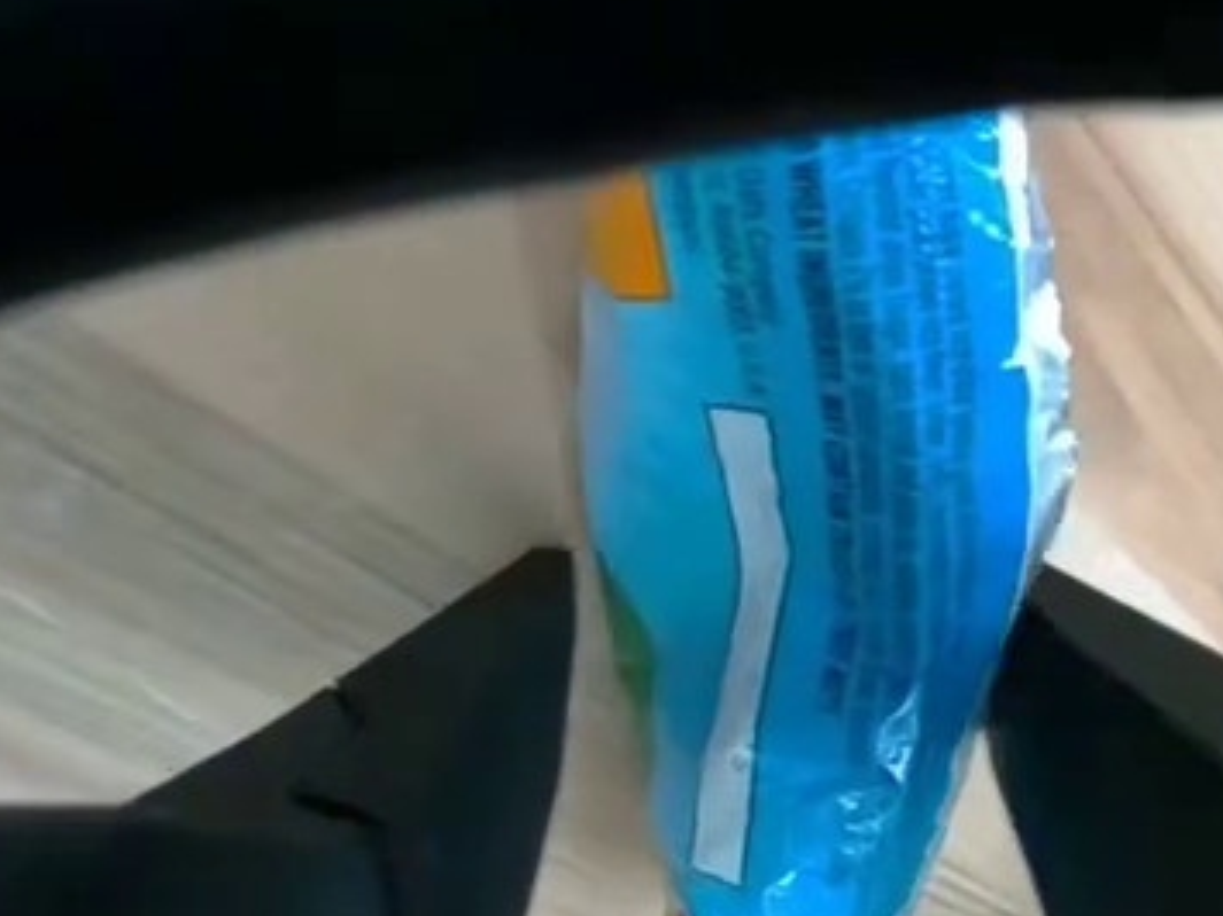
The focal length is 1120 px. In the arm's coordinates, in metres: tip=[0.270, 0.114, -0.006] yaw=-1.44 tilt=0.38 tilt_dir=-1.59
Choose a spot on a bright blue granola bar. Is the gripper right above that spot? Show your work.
Bright blue granola bar: pixel (825, 435)
Where the gripper would land: (779, 604)
Offset right in the picture ≈ -0.007 m, ignoring height (the point only appears right of the landing spot because of the viewpoint)
Offset up in the picture ≈ 0.028 m
Picture right, in the arm's axes = (cos(yaw), sin(yaw)) = (cos(-1.44), sin(-1.44)) = (0.130, -0.991)
Picture up, in the arm's axes = (-sin(yaw), cos(yaw)) = (0.991, 0.130)
Move = offset right * picture right + offset up * picture up = -0.007 * (0.130, -0.991) + 0.028 * (0.991, 0.130) = (0.027, 0.011) m
Goal = tip + move = (0.270, 0.114) + (0.027, 0.011) = (0.297, 0.125) m
Distance to move = sqrt(0.027^2 + 0.011^2) = 0.029 m
Lined up (within 0.02 m)? 0.029 >= 0.02, so no
